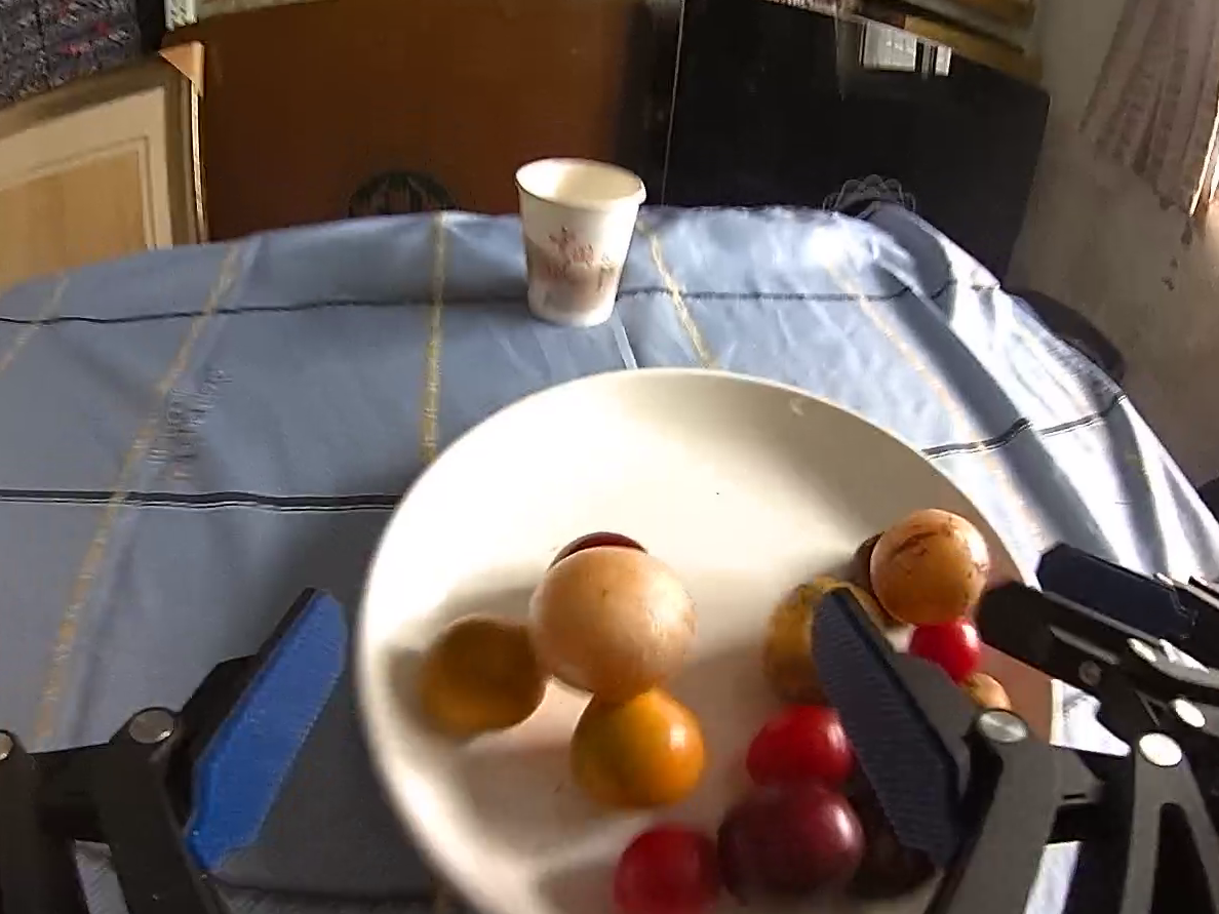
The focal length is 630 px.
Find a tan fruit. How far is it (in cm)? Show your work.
Position in the image: (611, 614)
Edge pixels: (584, 690), (639, 550)
Size in pixels = sqrt((639 - 584)^2 + (690 - 550)^2) = 150 px
Actual size: about 4.2 cm
Depth = focal length * actual size / size in pixels = 630 * 4.2 / 150 = 17.6 cm
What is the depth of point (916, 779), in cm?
6.7
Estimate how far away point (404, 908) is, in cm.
14.4
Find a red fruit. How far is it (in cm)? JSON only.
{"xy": [667, 879], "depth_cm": 13.4}
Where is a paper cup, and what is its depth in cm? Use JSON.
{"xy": [582, 207], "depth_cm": 32.4}
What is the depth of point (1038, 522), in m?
0.28
